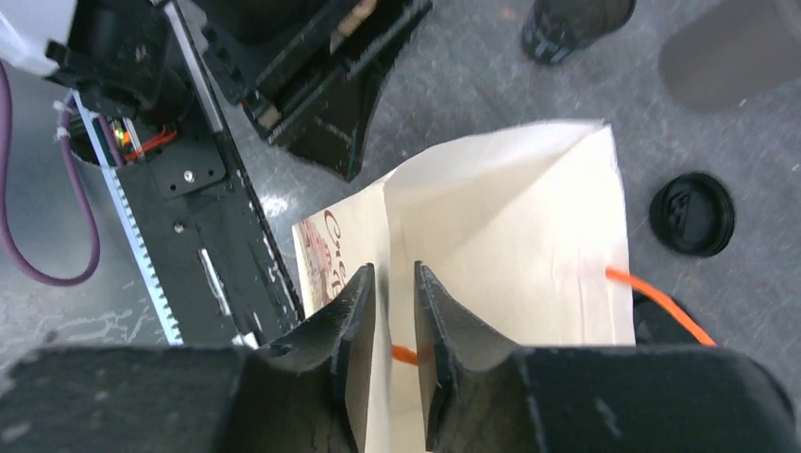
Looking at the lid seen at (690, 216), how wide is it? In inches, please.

3.5 in, roughly.

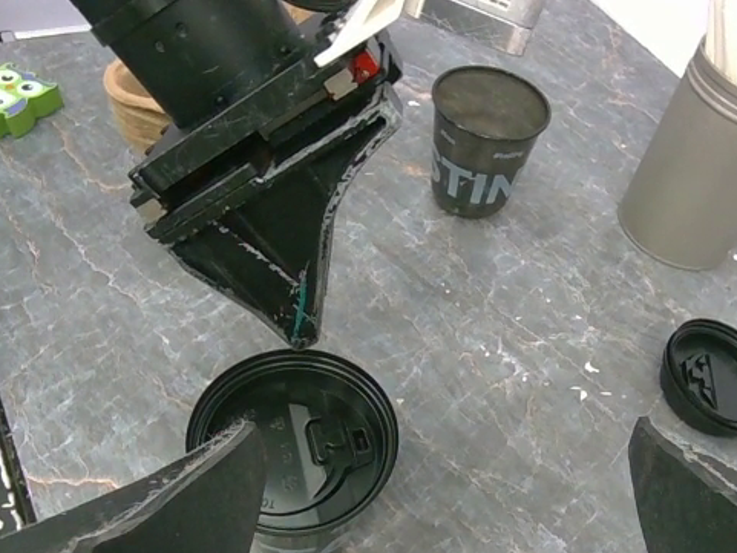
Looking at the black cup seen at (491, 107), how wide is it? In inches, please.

2.9 in, roughly.

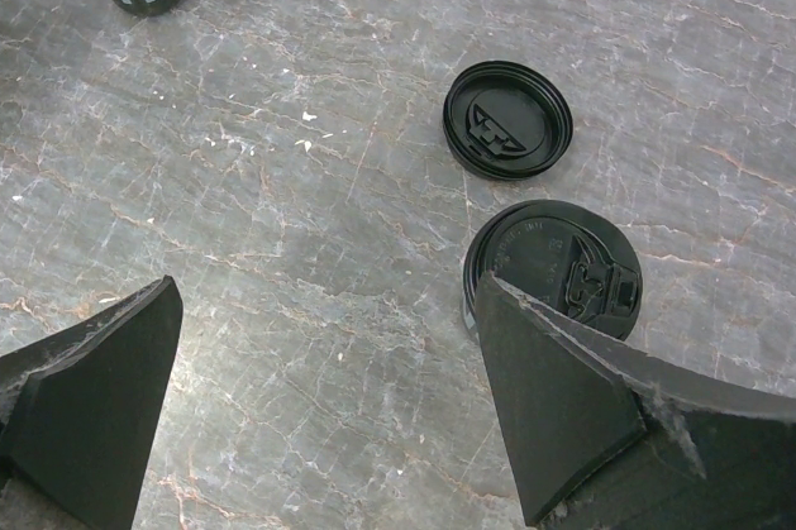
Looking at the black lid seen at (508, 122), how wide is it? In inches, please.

3.7 in, roughly.

